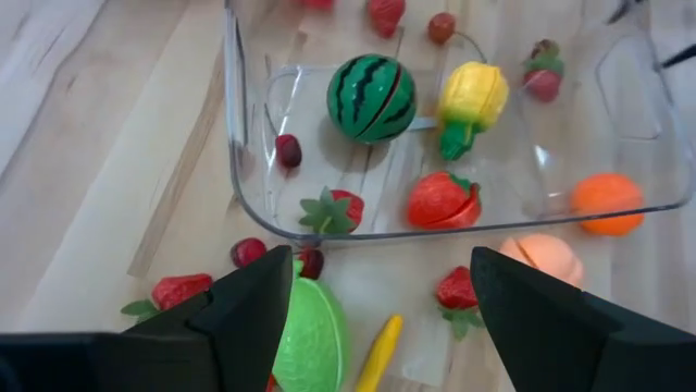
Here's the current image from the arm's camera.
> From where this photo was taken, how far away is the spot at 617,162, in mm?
Roughly 326 millimetres
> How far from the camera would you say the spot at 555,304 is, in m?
Roughly 0.069 metres
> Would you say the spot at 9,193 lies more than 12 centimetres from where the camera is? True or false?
True
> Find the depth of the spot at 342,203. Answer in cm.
Roughly 22.4 centimetres
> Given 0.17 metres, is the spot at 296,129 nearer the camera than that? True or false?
False
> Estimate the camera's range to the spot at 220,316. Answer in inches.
Roughly 2.5 inches
